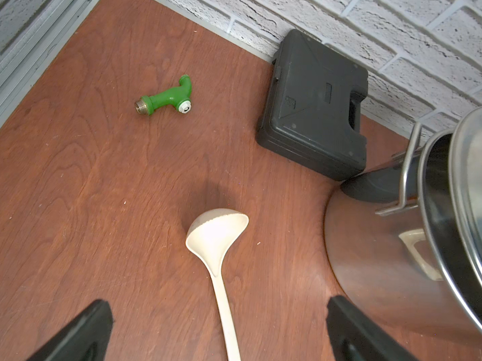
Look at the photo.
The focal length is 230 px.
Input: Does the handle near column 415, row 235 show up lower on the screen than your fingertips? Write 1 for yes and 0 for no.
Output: 0
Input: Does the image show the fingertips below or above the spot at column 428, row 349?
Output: above
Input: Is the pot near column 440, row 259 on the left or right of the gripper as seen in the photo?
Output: right
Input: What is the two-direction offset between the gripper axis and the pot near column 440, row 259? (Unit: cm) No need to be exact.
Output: 21 cm to the right and 8 cm down
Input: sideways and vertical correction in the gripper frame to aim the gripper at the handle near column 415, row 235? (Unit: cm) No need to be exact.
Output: 21 cm to the right and 7 cm down
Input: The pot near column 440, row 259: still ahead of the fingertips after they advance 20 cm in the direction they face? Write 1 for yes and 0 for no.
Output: 0
